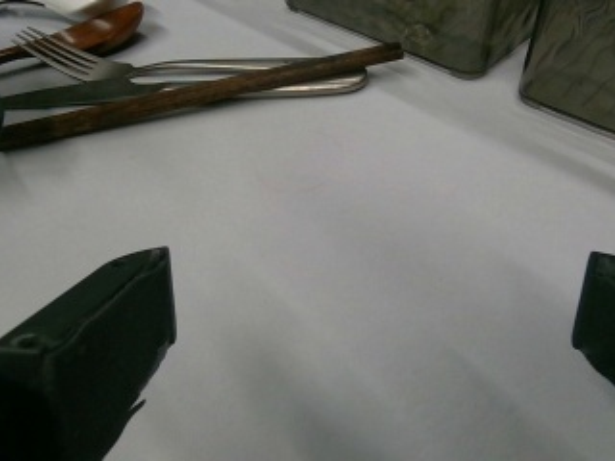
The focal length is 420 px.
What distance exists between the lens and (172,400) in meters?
0.130

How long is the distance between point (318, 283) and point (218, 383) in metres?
0.045

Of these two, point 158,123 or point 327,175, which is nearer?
point 327,175

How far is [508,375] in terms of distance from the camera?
11.6 centimetres

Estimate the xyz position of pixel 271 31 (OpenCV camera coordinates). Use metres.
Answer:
(-0.022, -0.123, 0.259)

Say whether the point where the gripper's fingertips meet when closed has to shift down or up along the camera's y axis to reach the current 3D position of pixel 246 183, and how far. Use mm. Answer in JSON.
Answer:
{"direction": "up", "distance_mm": 27}

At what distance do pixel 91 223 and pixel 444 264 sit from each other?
0.478 ft

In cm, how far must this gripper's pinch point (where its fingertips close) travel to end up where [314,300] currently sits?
3.7

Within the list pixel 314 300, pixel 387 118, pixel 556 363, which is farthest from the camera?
pixel 387 118

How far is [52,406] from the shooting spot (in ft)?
0.179

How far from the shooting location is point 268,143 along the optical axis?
196mm

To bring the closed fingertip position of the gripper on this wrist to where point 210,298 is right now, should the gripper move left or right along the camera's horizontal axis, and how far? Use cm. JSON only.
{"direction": "left", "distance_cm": 4.9}

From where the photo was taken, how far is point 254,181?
0.182m

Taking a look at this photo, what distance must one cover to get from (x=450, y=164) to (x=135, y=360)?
14.0cm

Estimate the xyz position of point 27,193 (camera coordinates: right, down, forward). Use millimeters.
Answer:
(-130, -18, 202)

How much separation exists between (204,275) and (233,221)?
2.6 centimetres

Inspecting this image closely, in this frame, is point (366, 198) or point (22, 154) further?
point (22, 154)

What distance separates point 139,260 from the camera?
78 millimetres

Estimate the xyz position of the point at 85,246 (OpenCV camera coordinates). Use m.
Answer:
(-0.090, 0.007, 0.175)

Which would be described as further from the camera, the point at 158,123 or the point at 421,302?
the point at 158,123

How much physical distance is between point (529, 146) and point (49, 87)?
269mm

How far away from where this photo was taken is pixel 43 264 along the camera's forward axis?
0.566ft

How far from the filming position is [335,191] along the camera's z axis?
0.560ft

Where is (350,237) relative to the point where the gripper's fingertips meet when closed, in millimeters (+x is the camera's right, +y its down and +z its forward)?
(1, -4, 44)

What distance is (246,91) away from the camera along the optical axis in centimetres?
21.3

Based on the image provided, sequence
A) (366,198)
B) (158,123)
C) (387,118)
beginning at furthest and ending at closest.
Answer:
1. (158,123)
2. (387,118)
3. (366,198)

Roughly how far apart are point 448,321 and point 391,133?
0.092 metres
